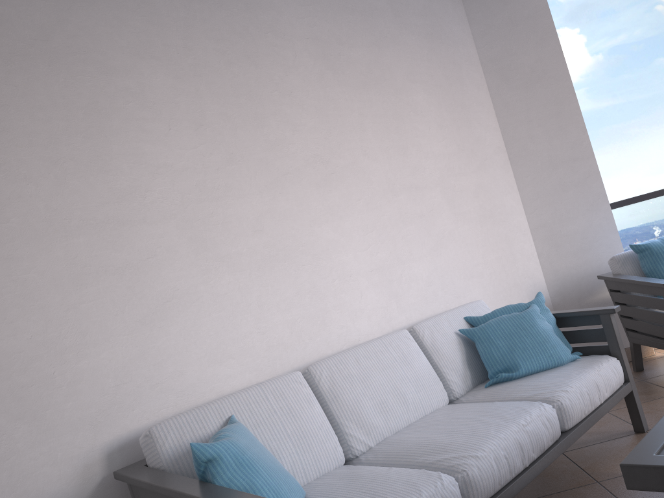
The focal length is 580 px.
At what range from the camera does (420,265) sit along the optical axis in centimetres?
317

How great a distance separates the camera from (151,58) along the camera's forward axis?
2333 millimetres

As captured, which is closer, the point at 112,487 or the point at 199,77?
the point at 112,487

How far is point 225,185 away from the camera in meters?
2.43

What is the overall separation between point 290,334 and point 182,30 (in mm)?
1387

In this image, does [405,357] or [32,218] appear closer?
[32,218]

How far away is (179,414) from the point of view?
189 cm

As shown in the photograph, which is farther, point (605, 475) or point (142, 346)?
point (605, 475)

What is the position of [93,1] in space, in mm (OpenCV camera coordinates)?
(-920, -955, 2220)

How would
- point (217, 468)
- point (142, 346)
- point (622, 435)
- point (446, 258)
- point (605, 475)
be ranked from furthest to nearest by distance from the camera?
point (446, 258), point (622, 435), point (605, 475), point (142, 346), point (217, 468)

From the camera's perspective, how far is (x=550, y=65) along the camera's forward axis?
4132 mm

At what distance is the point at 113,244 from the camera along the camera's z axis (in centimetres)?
205

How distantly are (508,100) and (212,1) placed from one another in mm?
2357

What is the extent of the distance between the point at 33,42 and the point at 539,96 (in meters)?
3.31

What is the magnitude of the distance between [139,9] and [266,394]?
1626 mm

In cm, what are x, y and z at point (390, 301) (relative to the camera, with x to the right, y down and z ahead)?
(30, 27, 294)

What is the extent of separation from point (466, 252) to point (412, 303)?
648 mm

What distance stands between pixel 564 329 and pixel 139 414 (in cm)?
307

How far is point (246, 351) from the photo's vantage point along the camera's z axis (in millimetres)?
2310

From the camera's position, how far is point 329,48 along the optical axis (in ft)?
10.1

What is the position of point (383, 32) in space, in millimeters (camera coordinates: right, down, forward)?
(309, -1300, 3447)

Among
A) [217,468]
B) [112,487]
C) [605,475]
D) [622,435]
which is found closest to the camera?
[217,468]

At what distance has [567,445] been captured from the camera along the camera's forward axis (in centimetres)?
221
